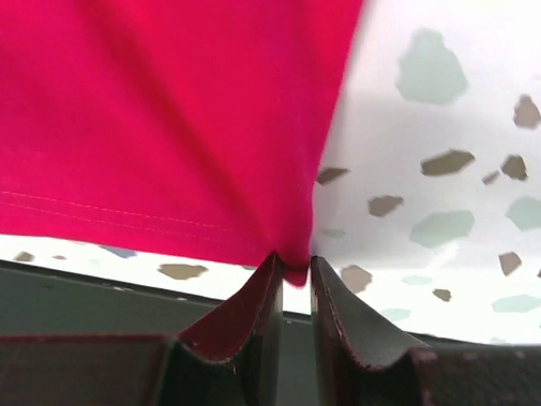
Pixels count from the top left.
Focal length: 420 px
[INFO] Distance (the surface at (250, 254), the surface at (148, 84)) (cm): 7
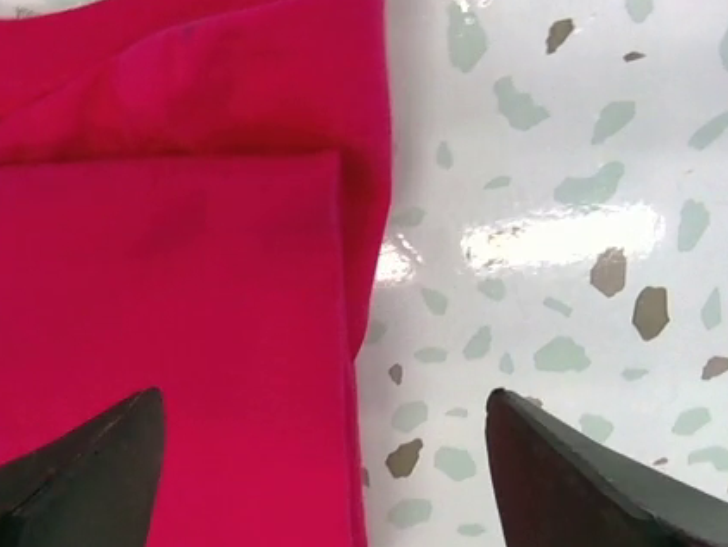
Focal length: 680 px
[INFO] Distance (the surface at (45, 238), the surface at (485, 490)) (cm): 19
